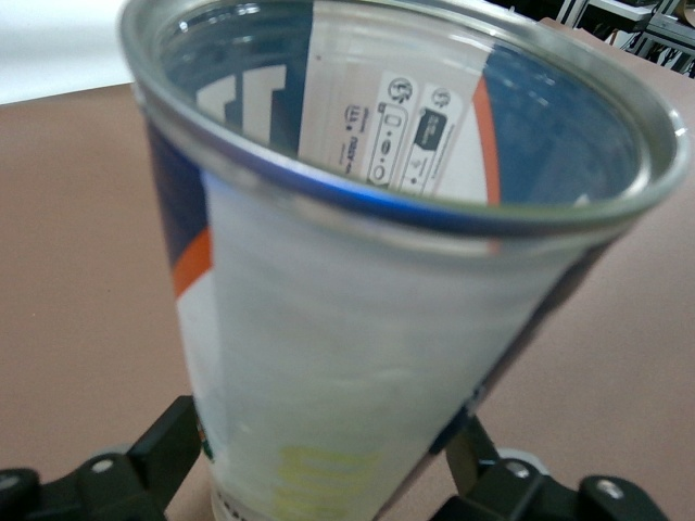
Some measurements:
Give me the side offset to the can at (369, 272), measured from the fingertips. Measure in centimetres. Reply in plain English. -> 1.4 centimetres to the right, roughly.
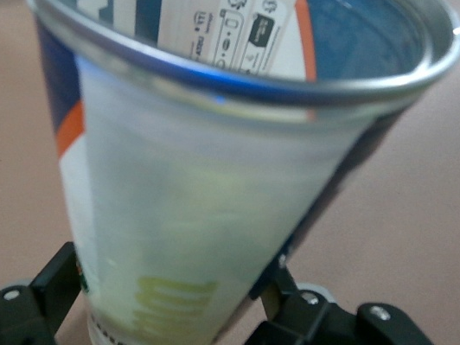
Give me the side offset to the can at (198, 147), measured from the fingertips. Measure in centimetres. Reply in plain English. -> 1.2 centimetres to the right, roughly.
